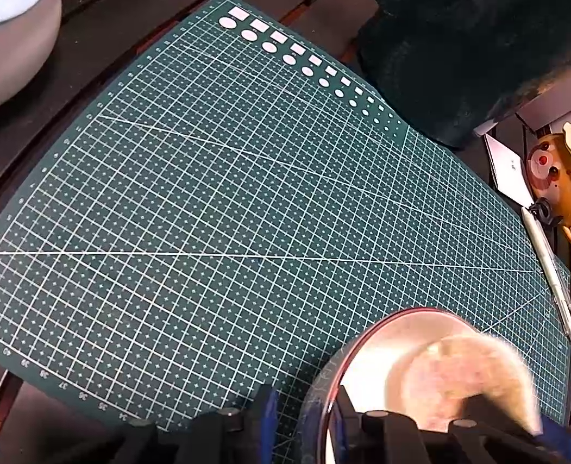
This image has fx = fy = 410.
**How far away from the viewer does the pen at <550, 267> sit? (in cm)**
Its depth is about 33.4 centimetres.

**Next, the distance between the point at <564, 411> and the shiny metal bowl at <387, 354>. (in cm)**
Around 27.7 centimetres.

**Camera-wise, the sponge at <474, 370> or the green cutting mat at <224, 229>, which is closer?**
The sponge, by the look of it.

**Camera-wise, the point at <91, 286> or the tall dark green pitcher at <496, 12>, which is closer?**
Should be the point at <91, 286>.

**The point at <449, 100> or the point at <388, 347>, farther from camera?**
My answer is the point at <449, 100>.

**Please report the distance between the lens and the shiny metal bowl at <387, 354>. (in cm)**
About 16.1 centimetres from the camera.

